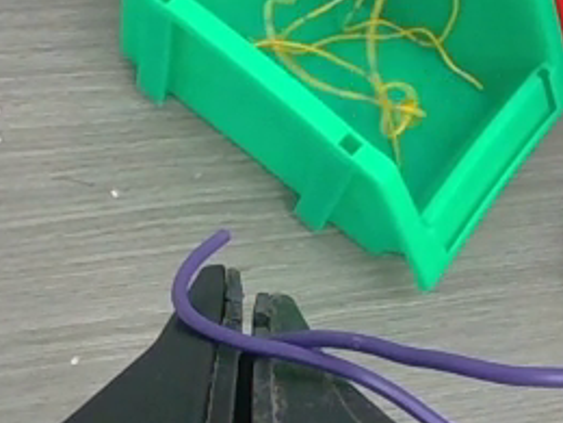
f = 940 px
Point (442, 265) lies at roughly 37.2 cm from the camera.
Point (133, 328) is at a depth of 37.7 cm.
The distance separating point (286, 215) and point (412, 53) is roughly 10.3 cm.
